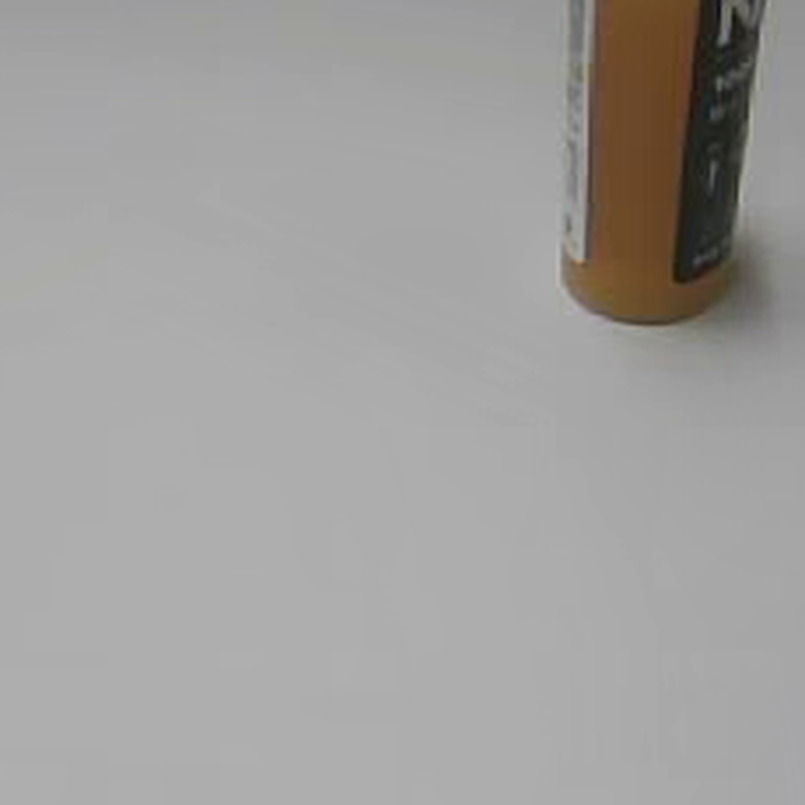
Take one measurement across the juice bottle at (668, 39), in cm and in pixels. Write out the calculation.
Actual size: about 4.9 cm
Edges: (569, 36), (761, 42)
Size in pixels = sqrt((761 - 569)^2 + (42 - 36)^2) = 192 px
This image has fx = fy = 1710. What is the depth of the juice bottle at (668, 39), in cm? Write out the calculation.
Depth = focal length * actual size / size in pixels = 1710 * 4.9 / 192 = 43.6 cm
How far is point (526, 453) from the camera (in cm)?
46.9
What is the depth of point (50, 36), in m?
0.616
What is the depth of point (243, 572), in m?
0.442
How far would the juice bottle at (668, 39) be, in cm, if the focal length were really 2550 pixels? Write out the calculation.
Depth = focal length * actual size / size in pixels = 2550 * 4.9 / 192 = 65.1 cm
